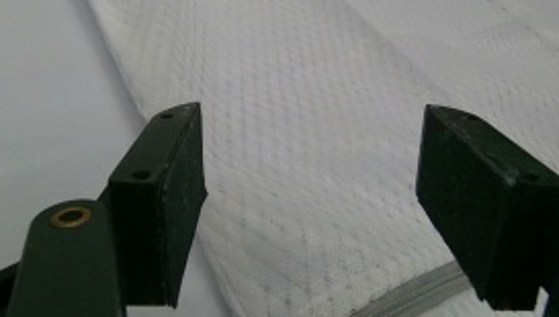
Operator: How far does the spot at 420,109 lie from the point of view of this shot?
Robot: 22.2 cm
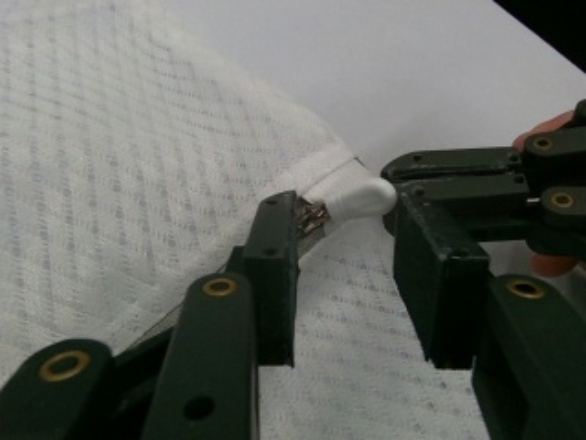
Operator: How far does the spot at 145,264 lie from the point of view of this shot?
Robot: 11.4 cm
